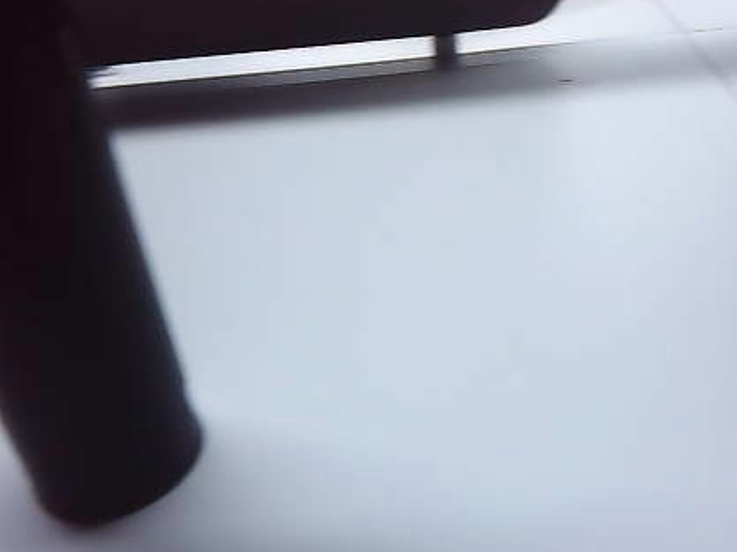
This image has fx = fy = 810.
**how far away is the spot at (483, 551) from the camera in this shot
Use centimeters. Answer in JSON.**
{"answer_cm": 25.8}

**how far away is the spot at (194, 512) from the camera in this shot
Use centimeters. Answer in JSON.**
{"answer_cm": 29.2}

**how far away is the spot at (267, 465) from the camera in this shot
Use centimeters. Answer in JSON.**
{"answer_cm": 30.6}

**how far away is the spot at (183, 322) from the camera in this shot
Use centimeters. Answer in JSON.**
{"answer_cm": 40.1}

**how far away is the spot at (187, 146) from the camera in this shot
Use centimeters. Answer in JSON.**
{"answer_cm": 60.4}

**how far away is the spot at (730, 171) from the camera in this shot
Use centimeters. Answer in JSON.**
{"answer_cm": 46.0}

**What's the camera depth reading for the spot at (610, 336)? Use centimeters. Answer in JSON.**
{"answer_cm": 34.4}

